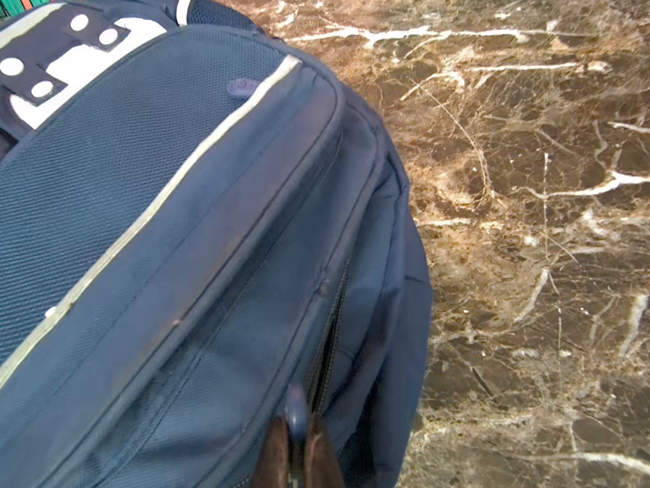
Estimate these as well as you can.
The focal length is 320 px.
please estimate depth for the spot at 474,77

Approximately 11.9 in.

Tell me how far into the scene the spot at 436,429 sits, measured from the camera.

Approximately 7.9 in.

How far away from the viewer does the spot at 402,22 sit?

Approximately 13.2 in.

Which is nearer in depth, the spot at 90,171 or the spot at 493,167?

The spot at 90,171.

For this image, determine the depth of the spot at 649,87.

Approximately 11.3 in.

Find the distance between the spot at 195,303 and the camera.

Approximately 4.2 in.

